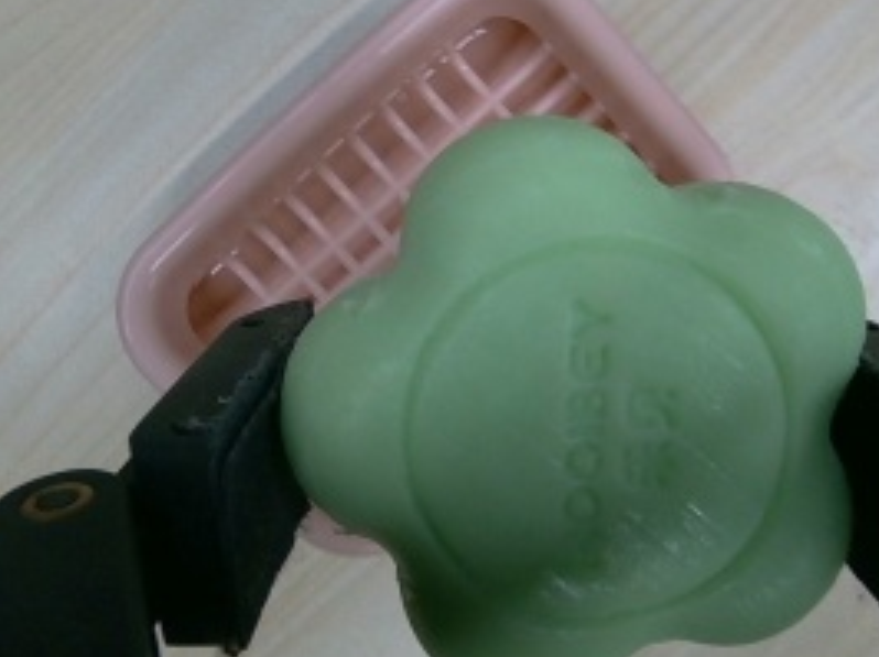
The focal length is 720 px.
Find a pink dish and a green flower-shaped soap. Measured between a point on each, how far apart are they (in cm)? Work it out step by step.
Pink dish: at (332, 189), depth ≈ 16.3 cm
Green flower-shaped soap: at (576, 420), depth ≈ 7.3 cm
Gap in the image plane ≈ 5.8 cm
Depth gap = 16.3 − 7.3 = 9.0 cm
Distance = √(gap in the image plane² + depth gap²) = √(5.8² + 9.0²) = 10.7 cm
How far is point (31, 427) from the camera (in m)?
0.182
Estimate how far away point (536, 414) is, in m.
0.073
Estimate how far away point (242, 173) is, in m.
0.150
